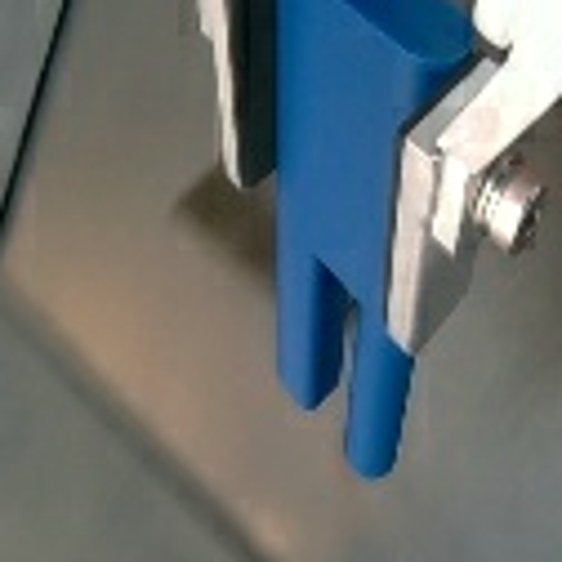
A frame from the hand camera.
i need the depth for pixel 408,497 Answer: 37.6 centimeters or so.
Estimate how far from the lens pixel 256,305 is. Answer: I'd say 43.2 centimeters.
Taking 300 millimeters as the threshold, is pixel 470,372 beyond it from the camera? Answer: Yes
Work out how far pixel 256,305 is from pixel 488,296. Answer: Somewhere around 14.3 centimeters.
